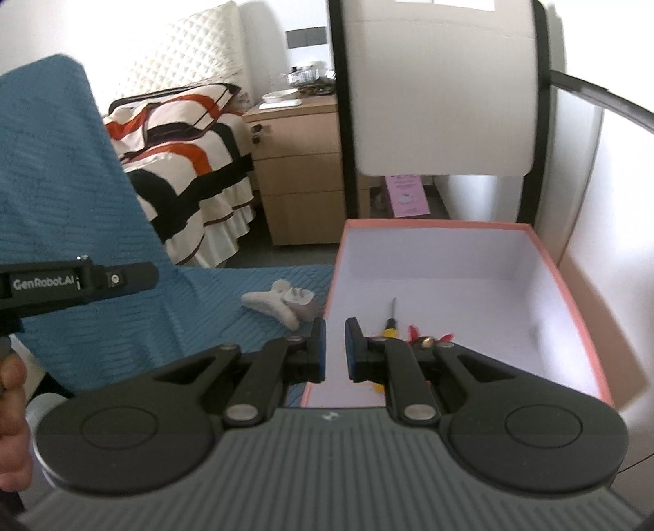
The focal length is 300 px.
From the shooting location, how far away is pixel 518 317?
41.1 cm

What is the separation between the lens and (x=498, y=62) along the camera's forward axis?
0.973ft

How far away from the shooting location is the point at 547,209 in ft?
1.296

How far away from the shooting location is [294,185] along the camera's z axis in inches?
41.36

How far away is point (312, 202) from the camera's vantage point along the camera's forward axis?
1.092 meters

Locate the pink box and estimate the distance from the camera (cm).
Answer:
(547,261), 34.2 cm

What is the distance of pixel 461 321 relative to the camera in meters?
0.435

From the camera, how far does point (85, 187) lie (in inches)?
15.18

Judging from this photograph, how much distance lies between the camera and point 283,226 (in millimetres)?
1165

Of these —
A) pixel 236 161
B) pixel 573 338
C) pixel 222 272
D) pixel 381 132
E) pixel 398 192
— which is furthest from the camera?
pixel 398 192

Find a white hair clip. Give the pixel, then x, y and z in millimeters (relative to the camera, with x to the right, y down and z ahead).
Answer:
[282, 304], at (-77, 73, 449)

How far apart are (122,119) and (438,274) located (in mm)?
1235

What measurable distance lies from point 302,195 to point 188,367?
3.399ft

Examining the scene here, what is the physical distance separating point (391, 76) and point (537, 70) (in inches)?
8.41

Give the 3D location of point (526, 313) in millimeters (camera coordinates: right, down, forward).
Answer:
(296, 89, 393)

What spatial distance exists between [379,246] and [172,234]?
0.499m

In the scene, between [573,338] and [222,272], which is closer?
[573,338]

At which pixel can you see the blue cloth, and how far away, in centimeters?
(81,196), 38.6 centimeters

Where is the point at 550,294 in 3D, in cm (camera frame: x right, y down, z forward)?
(29.2, 5.2, 32.9)

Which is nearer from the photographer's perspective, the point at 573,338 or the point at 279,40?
the point at 573,338
